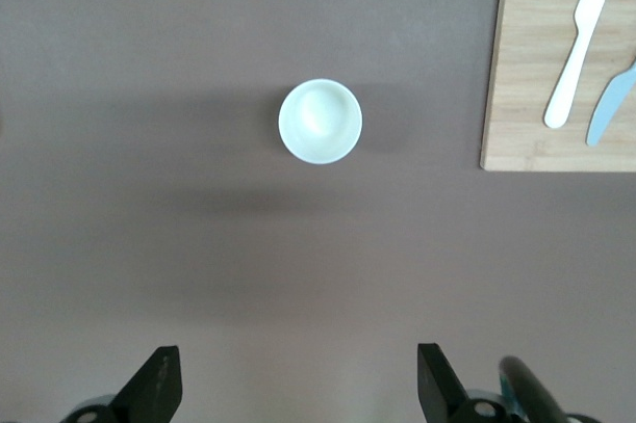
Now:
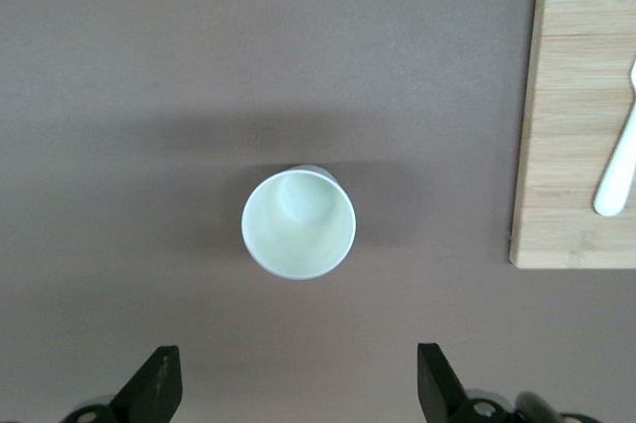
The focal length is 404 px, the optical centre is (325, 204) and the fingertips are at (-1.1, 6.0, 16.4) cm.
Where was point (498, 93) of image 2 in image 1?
[474, 29]
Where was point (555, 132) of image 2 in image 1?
[516, 60]
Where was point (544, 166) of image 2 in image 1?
[507, 88]
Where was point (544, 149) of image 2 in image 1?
[508, 74]
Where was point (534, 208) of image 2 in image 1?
[499, 122]
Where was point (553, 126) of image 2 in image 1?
[515, 55]
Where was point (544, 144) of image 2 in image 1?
[508, 70]
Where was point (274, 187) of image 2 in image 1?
[302, 95]
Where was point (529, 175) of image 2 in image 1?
[495, 94]
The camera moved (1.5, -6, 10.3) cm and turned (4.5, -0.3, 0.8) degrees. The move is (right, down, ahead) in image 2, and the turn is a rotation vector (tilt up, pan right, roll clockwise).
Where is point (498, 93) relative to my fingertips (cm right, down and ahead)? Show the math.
In image 1: (474, 29)
Lens distortion: small
Without the rotation = (474, 29) rotated by (-4.5, 0.3, -0.8) degrees = (470, 63)
Disparity in y = 63 − 93 = -30 px
Pixels from centre = 63 − 204 = -141 px
Depth = (focal length × move down − pixels from centre × move ahead) ÷ disparity = (404 × (-6) − (-141) × 10.3) ÷ (-30) = (-2424 − (-1452.3)) ÷ (-30) = -971.7 ÷ (-30) = 32.4 cm
Right of the camera = (x − centre x) × depth ÷ focal length = (498 − 325) × 32.4 ÷ 404 = 13.9 cm
Down from the camera = (y − centre y) × depth ÷ focal length = (93 − 204) × 32.4 ÷ 404 = -8.9 cm
Offset = (right, down, depth) − fingertips = (13.9, -8.9, 32.4) − (-1.1, 6.0, 16.4) = (15.0, -14.9, 16.0) cm
Would closing now pinch that exact spot? no
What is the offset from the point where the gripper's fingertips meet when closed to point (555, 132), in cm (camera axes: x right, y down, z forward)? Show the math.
In image 1: (516, 60)
Lens distortion: small
Without the rotation = (516, 60) rotated by (-4.5, 0.3, -0.8) degrees = (512, 92)
Disparity in x = 512 − 555 = -43 px
Pixels from centre = 512 − 325 = 187 px
Depth = (focal length × move right − pixels from centre × move ahead) ÷ disparity = (404 × 1.5 − 187 × 10.3) ÷ (-43) = (606 − 1926.1) ÷ (-43) = -1320.1 ÷ (-43) = 30.7 cm
Right of the camera ≈ 17.7 cm
Down from the camera ≈ -5.5 cm
Offset = (right, down, depth) − fingertips = (17.7, -5.5, 30.7) − (-1.1, 6.0, 16.4) = (18.8, -11.5, 14.3) cm
Would closing now pinch that exact spot? no
